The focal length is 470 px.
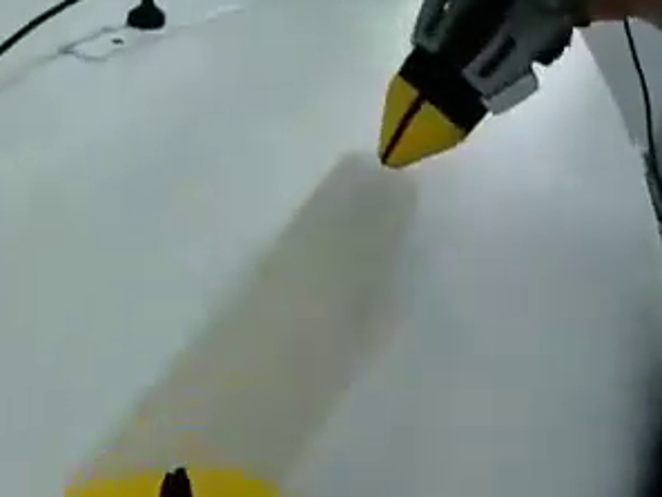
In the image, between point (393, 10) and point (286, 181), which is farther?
point (393, 10)

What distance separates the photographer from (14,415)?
5.66 inches

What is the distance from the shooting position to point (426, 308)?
25.4 centimetres

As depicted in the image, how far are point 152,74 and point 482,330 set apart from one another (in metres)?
0.294

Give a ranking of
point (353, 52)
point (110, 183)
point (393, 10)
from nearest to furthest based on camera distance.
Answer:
1. point (110, 183)
2. point (353, 52)
3. point (393, 10)

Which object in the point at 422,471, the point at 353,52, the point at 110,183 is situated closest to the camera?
the point at 422,471

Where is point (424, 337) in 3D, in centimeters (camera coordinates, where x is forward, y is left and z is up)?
(24.1, -5.0, -4.5)

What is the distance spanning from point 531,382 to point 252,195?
197 mm

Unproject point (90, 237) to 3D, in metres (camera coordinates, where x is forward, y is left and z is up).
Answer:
(0.212, 0.118, 0.006)

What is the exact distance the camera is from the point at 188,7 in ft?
1.452

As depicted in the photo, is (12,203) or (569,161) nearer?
(12,203)

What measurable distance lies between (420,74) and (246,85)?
16.2 cm

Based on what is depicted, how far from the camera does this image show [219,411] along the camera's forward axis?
0.179 m

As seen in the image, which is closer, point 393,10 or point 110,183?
point 110,183

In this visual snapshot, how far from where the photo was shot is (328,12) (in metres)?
0.541

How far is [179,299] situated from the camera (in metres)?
0.207

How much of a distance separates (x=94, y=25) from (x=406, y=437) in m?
0.420

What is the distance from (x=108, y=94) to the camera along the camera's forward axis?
0.296m

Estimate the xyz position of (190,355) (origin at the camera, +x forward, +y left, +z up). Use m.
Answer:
(0.191, 0.058, -0.046)

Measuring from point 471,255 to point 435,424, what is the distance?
0.409 feet

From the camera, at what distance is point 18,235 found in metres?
0.197

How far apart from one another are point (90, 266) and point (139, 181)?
0.219ft

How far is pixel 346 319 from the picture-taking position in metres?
0.231
